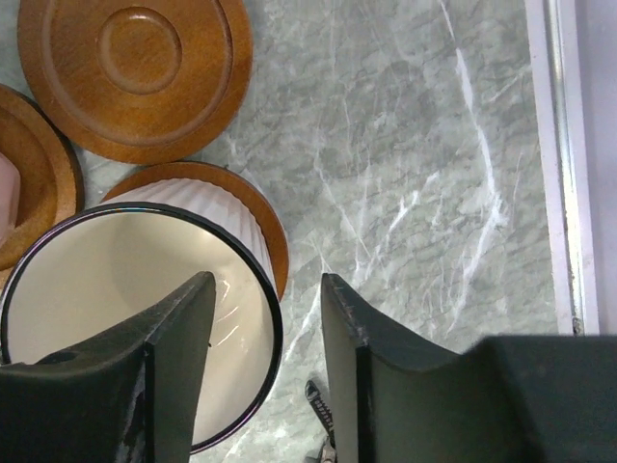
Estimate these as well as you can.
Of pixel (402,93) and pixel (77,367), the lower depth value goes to pixel (77,367).
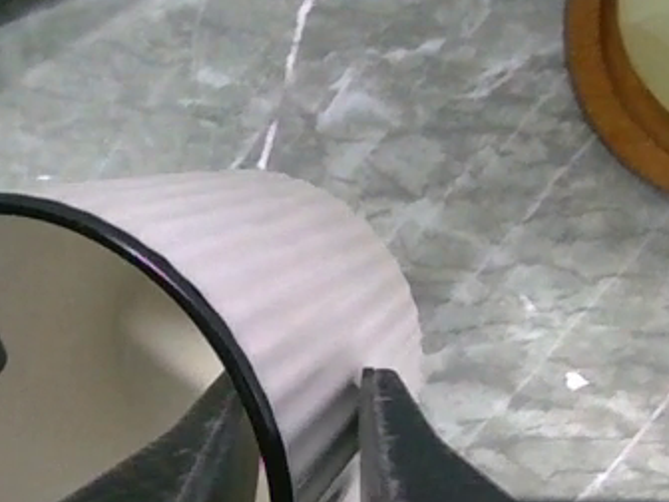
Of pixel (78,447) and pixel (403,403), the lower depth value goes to pixel (403,403).
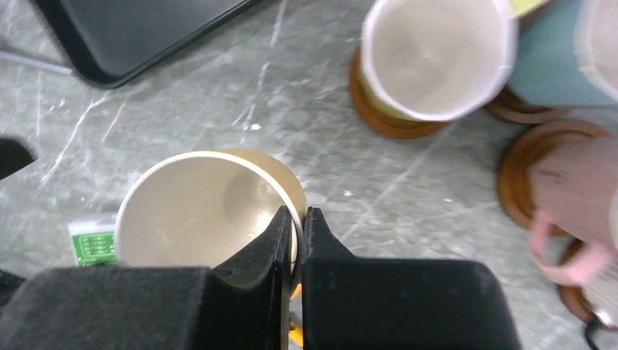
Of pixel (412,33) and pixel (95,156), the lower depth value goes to pixel (412,33).
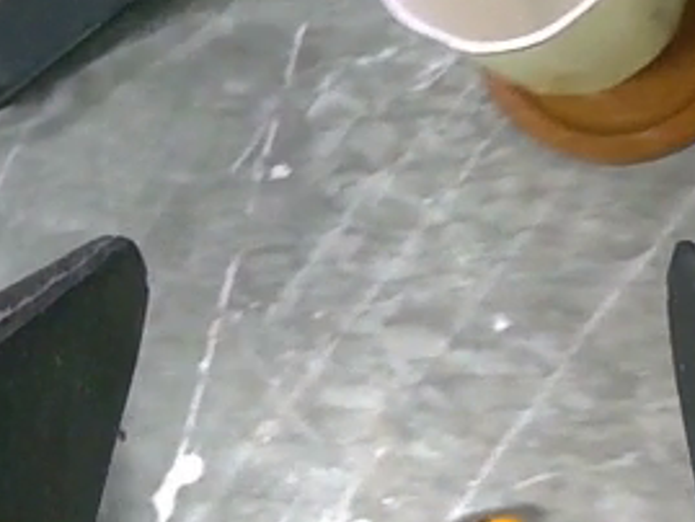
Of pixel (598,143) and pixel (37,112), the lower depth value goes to pixel (598,143).
